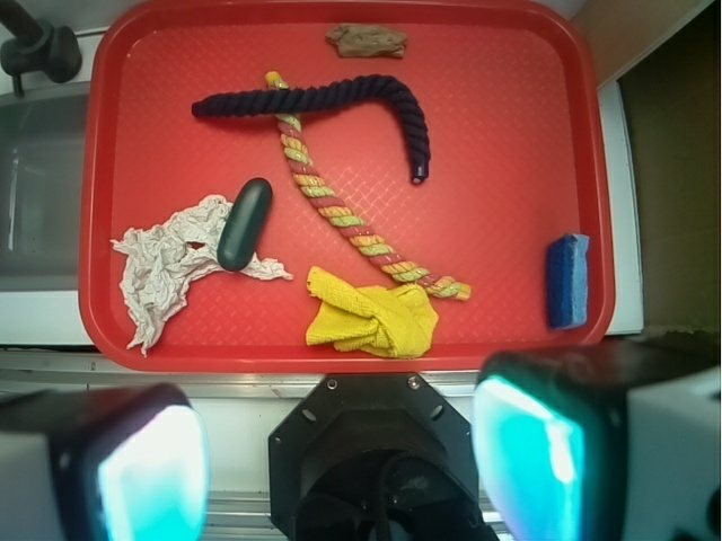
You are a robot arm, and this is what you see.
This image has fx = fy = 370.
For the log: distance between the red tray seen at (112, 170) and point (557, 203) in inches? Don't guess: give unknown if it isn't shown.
14 inches.
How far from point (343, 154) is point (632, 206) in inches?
10 inches.
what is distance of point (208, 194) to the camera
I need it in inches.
11 inches.
